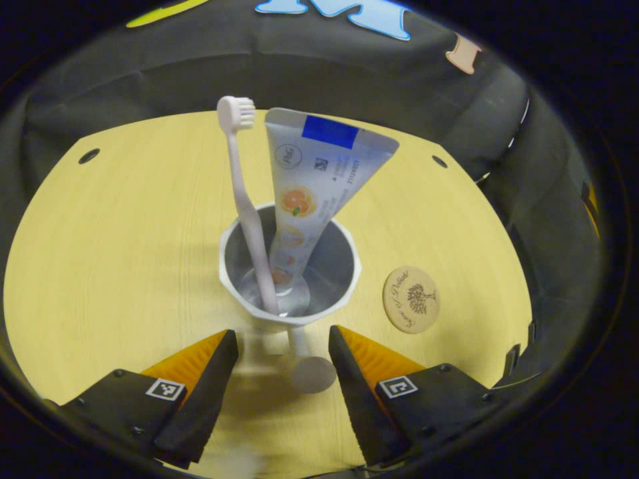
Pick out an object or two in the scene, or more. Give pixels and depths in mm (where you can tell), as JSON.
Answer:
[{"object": "pale pink toothbrush", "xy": [246, 199]}, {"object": "toothpaste tube", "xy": [316, 179]}, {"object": "white cup", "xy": [331, 271]}, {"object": "wooden desktop", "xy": [123, 253], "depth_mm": 162}, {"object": "round wooden coaster", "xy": [411, 299], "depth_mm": 241}]

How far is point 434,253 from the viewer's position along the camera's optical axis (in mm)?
300

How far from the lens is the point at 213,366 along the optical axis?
0.085m

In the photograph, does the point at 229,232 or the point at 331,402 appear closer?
the point at 229,232

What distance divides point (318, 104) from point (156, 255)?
53.0cm

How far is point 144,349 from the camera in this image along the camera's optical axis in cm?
12.2

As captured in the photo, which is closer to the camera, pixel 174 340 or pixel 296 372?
pixel 296 372

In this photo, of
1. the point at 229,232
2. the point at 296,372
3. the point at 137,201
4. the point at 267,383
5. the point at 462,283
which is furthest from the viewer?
the point at 462,283

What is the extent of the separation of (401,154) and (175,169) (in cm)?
46.9

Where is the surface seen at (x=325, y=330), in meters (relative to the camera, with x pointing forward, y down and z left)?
(0.194, 0.101, -0.009)

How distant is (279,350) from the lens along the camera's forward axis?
0.559 feet

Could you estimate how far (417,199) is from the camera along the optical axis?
0.359 meters

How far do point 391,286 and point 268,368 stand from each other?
170 mm

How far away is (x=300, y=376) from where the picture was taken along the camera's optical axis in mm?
81

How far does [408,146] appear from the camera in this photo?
1.639 ft

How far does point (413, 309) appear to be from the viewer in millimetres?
233

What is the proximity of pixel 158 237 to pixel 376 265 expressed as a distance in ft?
0.853

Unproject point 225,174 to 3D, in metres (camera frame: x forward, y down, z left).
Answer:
(0.267, -0.106, 0.128)
